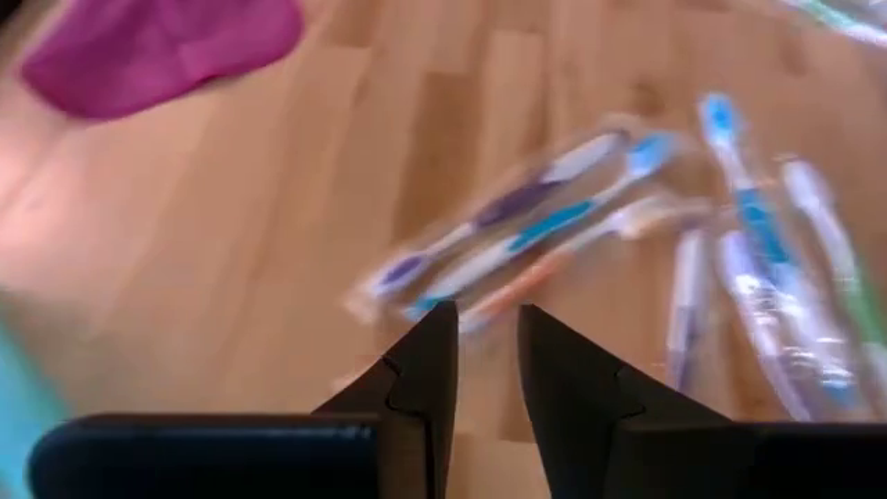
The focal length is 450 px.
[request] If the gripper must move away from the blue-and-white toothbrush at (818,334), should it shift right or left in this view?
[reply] Left
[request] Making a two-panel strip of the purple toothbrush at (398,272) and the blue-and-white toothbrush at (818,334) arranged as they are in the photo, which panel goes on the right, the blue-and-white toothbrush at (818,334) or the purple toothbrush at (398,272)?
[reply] The blue-and-white toothbrush
